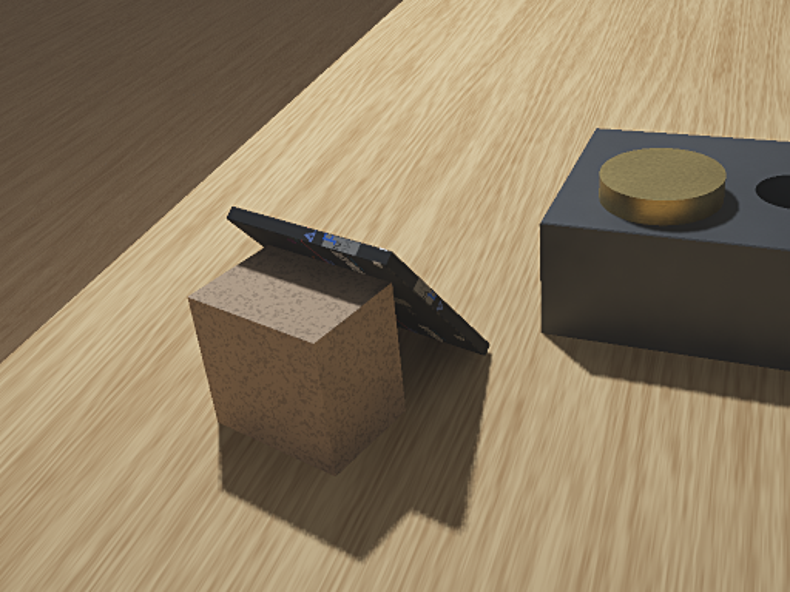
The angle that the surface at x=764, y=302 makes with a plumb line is 0°.
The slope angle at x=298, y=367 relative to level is 90°.
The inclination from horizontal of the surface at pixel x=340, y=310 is 1°.
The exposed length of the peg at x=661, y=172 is 1.0 cm.
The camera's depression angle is 32°.
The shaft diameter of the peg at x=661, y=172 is 4.8 cm.
